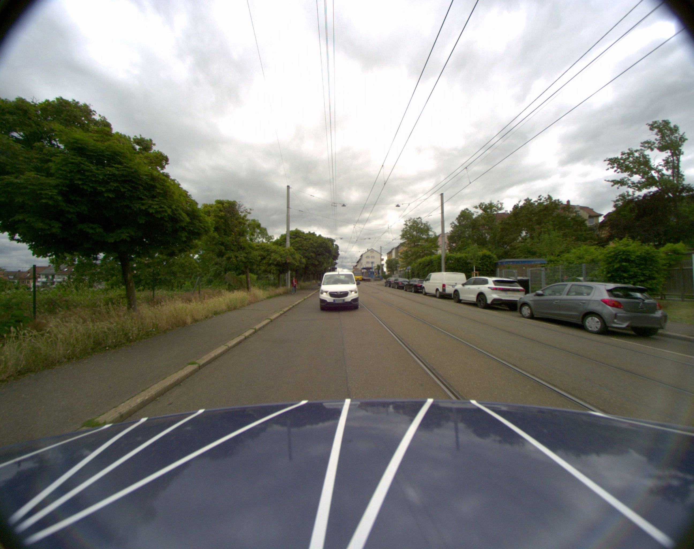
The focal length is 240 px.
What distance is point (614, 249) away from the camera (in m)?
10.5

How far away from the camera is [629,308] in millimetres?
6499

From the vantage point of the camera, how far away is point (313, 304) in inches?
580

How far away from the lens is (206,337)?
6670mm

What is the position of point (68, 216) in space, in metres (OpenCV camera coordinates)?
(-4.94, -1.07, 4.31)

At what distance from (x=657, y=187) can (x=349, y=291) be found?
63919 mm

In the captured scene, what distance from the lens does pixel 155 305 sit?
307 inches

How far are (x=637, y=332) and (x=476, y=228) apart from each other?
49.9 meters

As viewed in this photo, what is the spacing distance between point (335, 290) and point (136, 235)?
6.94 metres

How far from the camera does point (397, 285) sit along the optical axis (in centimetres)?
3050

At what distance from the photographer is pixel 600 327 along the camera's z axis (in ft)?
22.2

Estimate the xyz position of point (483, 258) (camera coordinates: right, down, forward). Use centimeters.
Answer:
(1386, -191, 2504)

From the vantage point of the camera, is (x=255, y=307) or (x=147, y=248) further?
(x=255, y=307)

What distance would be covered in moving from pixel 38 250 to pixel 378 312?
10.3m

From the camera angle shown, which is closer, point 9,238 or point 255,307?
point 9,238

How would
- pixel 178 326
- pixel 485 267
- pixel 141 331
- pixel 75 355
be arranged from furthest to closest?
pixel 485 267, pixel 178 326, pixel 141 331, pixel 75 355

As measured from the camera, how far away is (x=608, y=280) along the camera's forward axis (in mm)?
10611

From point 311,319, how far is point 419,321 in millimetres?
4188

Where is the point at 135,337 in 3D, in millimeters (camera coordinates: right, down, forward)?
(-5067, 1424, 5814)

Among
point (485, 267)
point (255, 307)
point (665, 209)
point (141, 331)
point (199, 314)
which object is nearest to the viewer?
point (141, 331)

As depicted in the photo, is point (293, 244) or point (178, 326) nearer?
point (178, 326)

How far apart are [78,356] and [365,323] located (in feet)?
23.0

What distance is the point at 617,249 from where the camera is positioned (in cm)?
1042
